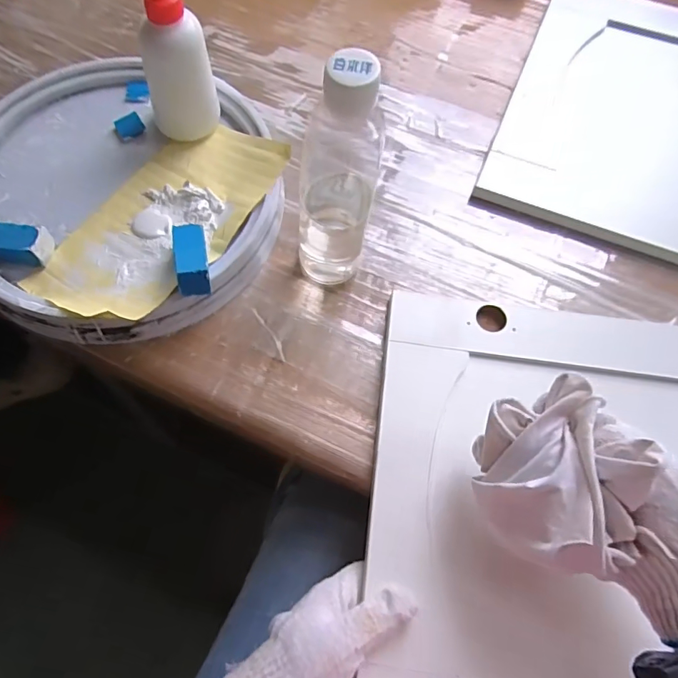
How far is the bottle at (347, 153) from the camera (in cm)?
35.2
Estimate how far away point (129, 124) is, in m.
0.473
